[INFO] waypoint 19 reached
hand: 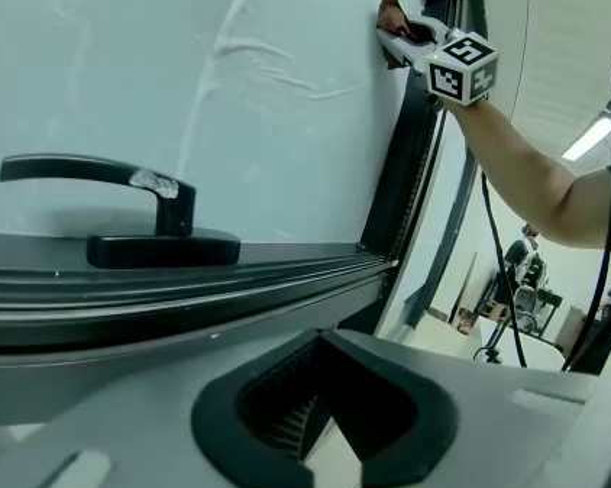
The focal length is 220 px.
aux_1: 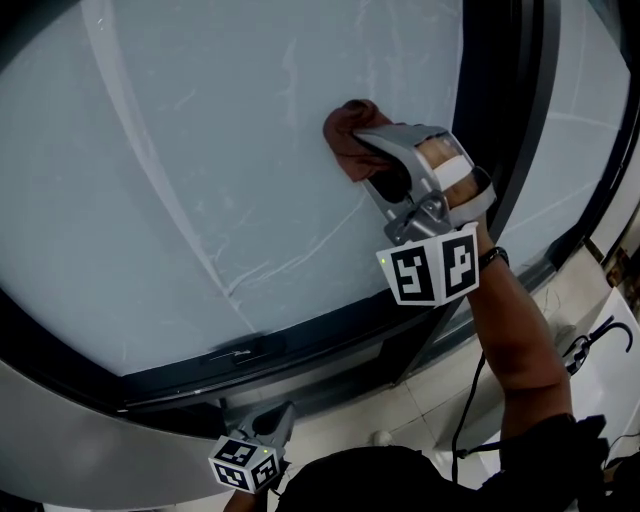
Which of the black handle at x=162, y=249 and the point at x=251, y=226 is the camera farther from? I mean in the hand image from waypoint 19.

the point at x=251, y=226

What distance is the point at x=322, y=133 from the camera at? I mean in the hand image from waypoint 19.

11.0 in

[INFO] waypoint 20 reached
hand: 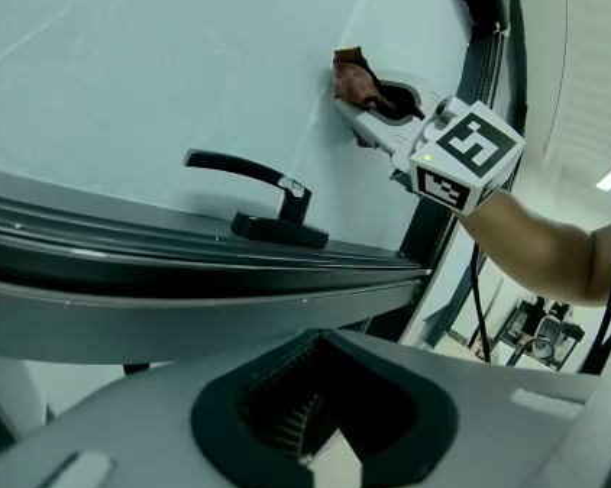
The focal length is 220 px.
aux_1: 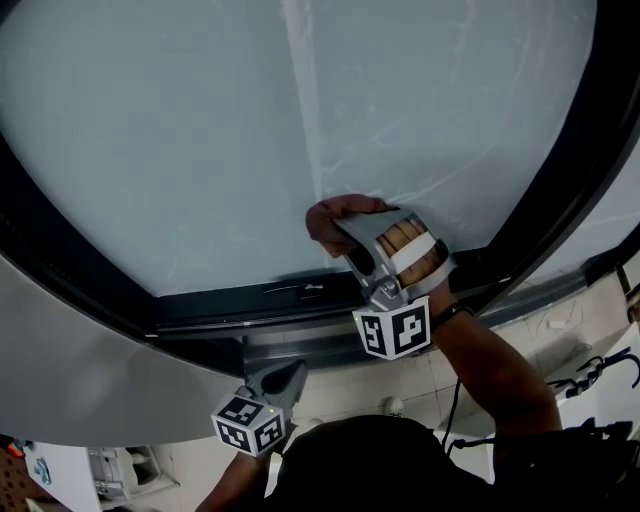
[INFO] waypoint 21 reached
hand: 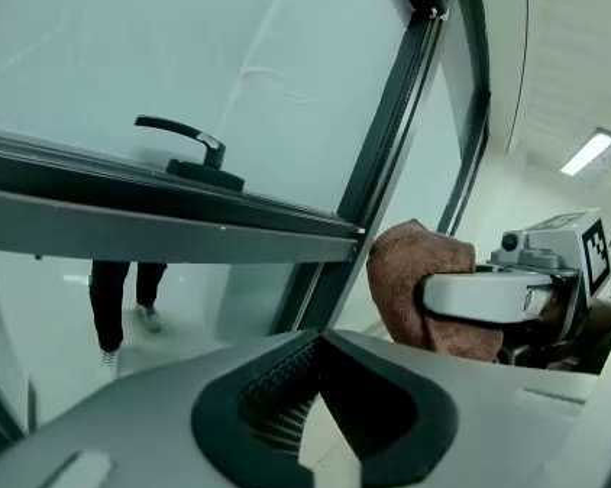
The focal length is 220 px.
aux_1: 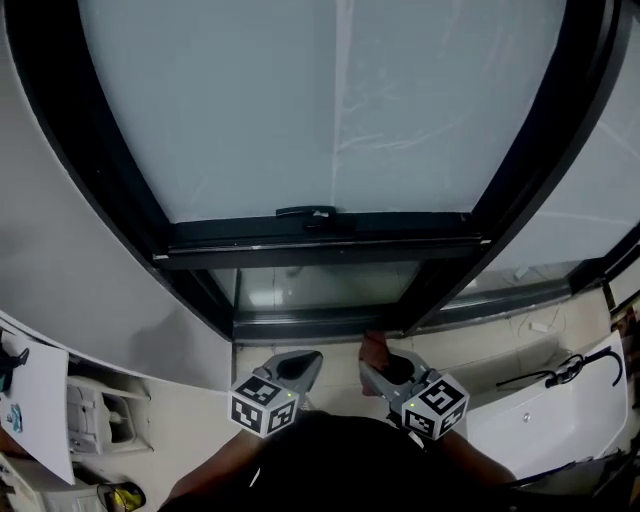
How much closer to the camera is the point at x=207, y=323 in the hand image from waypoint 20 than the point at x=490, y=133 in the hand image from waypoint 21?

85.5 in

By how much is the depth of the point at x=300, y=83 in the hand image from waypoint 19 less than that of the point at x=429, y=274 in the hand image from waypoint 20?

11.8 in

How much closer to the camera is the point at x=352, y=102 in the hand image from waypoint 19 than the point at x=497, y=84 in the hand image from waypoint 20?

3.5 in

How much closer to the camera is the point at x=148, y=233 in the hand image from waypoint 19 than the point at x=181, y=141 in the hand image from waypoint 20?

1.5 in

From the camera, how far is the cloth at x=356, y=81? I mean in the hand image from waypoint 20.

7.4 in

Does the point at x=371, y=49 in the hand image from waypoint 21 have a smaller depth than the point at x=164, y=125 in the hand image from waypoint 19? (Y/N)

N

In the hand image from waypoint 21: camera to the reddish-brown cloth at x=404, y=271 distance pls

5.8 in

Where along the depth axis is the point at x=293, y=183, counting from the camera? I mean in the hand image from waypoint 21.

18.4 in

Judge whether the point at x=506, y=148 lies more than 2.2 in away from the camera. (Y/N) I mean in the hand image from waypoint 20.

Y

